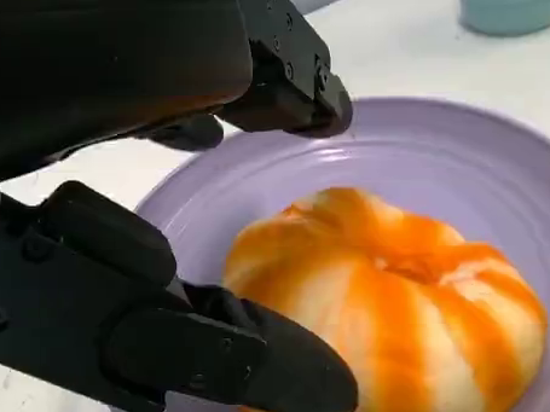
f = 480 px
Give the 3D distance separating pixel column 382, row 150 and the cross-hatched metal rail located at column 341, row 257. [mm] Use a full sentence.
No cross-hatched metal rail in view, so I can't say.
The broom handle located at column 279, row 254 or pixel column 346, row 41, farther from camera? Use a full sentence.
No broom handle in view, so I can't say.
